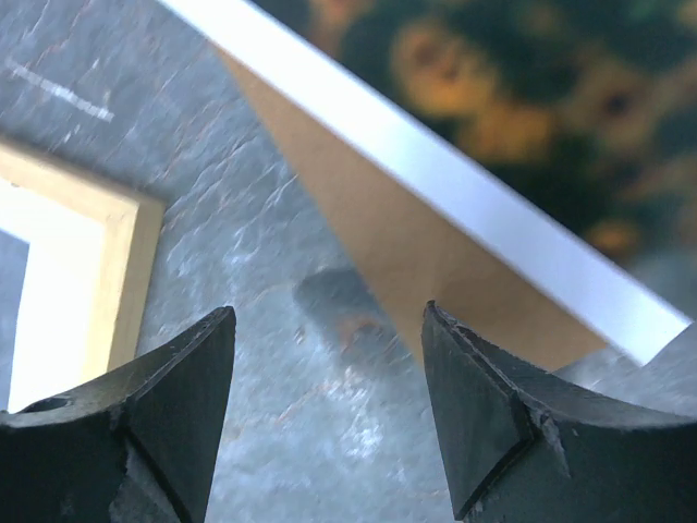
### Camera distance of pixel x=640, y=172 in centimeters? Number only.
12.9

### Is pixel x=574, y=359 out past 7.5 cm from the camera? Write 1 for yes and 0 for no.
1

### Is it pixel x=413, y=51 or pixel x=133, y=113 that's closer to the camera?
pixel x=413, y=51

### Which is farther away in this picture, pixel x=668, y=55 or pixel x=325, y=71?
pixel x=325, y=71

